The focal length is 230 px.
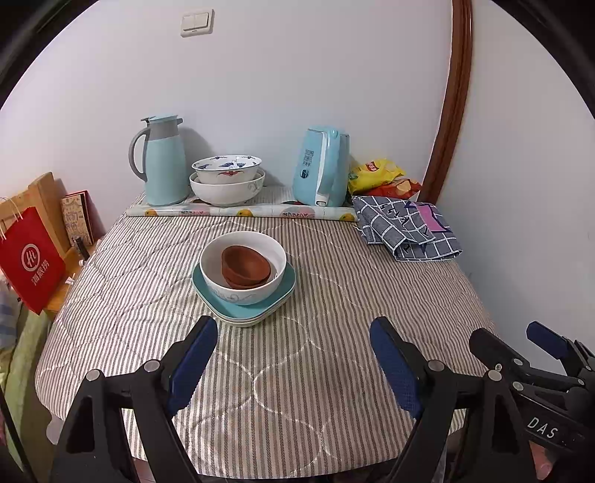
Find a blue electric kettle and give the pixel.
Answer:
(322,167)

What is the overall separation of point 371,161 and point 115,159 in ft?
2.79

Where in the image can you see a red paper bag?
(30,260)

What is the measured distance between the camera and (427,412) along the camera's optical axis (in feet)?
0.17

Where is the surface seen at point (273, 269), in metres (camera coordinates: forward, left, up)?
(0.336, 0.030, -0.016)

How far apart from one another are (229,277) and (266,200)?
35.2cm

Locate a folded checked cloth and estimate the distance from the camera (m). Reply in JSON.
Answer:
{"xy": [407, 227], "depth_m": 0.504}

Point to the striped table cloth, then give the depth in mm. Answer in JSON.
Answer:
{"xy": [305, 357], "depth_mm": 287}

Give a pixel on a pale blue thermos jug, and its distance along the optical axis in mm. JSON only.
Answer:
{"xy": [164, 164], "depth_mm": 469}

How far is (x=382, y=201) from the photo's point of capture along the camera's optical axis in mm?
526

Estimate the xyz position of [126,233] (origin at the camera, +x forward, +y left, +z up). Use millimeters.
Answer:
(438, 399, 59)

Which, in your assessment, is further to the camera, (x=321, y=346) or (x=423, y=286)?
(x=423, y=286)

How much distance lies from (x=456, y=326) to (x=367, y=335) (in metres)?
0.20

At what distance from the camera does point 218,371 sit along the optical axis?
0.26 m

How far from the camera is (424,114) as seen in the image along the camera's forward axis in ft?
1.81

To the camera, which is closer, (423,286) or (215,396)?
(215,396)

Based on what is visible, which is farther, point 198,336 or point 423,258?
point 423,258

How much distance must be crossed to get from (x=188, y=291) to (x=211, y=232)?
16.7cm

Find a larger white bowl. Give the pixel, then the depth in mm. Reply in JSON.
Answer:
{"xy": [227, 190], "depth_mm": 476}

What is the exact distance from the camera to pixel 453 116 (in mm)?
508

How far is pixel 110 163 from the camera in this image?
0.53m

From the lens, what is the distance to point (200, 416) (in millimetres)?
207

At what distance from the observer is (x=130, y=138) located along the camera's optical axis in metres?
0.50
